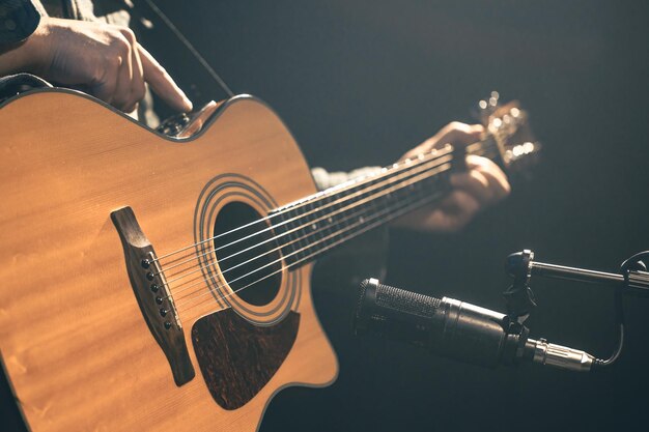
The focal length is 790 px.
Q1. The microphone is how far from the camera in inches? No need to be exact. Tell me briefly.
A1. The estimated depth of the microphone from the camera is 26 inches.

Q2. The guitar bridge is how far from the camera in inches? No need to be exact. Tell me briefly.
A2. The estimated depth of the guitar bridge from the camera is 25 inches.

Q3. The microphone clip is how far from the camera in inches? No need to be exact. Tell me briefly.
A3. The estimated depth of the microphone clip from the camera is 26 inches.

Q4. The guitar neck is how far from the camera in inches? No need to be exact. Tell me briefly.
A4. The estimated depth of the guitar neck from the camera is 36 inches.

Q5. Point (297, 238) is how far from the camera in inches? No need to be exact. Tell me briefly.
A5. The estimated depth of point (297, 238) from the camera is 31 inches.

